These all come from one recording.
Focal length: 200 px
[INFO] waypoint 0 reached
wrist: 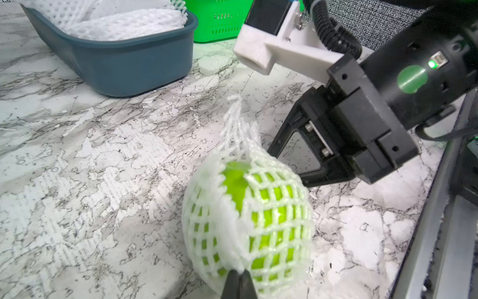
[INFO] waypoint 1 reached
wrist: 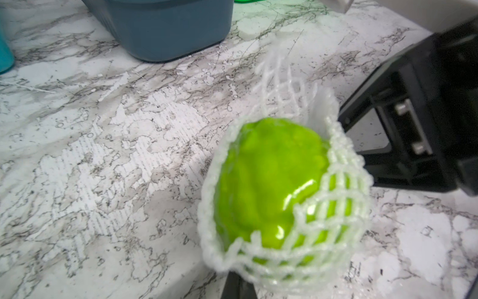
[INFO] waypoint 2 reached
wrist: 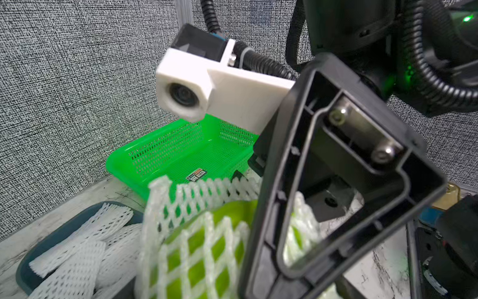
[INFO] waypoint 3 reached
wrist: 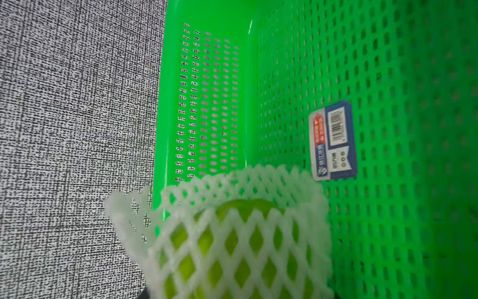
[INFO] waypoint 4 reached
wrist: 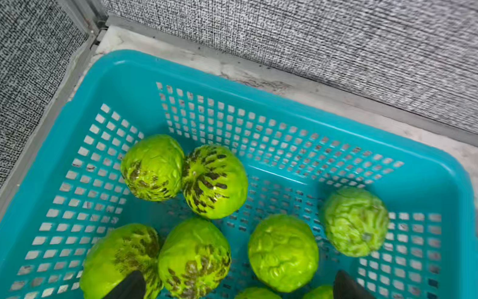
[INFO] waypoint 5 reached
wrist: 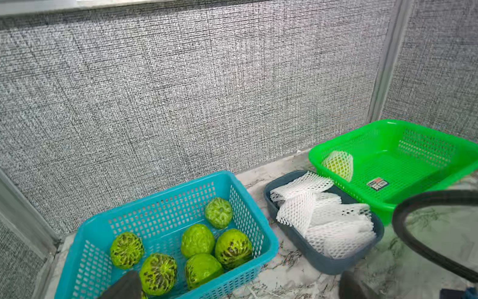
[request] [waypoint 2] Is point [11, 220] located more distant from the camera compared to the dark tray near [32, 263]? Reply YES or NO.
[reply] YES.
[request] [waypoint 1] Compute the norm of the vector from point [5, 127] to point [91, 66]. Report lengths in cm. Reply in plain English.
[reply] The direct distance between point [5, 127] and point [91, 66] works out to 9.4 centimeters.
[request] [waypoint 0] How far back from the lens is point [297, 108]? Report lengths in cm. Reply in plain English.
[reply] Point [297, 108] lies at roughly 15.1 centimeters from the camera.
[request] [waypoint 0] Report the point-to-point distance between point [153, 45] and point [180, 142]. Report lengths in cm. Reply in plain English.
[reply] Taking depth into account, point [153, 45] and point [180, 142] are 10.6 centimeters apart.
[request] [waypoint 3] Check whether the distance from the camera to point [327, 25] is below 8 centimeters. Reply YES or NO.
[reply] NO.
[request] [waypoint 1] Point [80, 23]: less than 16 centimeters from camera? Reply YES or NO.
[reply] NO.
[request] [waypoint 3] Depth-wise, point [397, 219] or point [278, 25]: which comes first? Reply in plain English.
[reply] Measured from the camera, the closer of point [397, 219] and point [278, 25] is point [397, 219].
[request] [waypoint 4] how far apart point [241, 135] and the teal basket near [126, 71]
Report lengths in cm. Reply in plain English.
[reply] Measured point to point, point [241, 135] and the teal basket near [126, 71] are 12.6 centimeters apart.
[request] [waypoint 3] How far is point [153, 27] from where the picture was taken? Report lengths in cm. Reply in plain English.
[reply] Point [153, 27] sits 38.1 centimeters from the camera.
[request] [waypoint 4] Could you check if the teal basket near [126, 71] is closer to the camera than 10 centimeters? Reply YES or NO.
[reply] NO.
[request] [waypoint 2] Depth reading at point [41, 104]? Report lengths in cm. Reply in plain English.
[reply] The distance from the camera to point [41, 104] is 43.8 centimeters.
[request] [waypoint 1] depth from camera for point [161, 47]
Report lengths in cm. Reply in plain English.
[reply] Along the camera's viewing axis, point [161, 47] is 22.2 centimeters out.
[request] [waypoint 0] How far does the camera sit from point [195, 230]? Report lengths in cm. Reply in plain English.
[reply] Relative to the camera, point [195, 230] sits at a depth of 10.0 centimeters.
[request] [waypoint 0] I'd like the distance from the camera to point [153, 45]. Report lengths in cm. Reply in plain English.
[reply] The depth of point [153, 45] is 23.1 centimeters.
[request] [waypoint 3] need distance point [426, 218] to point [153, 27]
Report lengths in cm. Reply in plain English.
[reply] The 3D distance between point [426, 218] and point [153, 27] comes to 44.5 centimeters.
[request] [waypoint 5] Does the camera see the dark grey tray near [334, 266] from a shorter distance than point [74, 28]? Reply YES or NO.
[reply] YES.
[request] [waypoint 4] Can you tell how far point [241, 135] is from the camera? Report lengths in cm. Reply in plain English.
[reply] The camera is separated from point [241, 135] by 22.9 centimeters.
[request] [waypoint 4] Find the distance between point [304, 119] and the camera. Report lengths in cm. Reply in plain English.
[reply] Point [304, 119] is at a depth of 18.7 centimeters.
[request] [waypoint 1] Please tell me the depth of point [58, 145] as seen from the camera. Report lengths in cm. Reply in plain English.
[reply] The estimated depth of point [58, 145] from the camera is 16.2 centimeters.
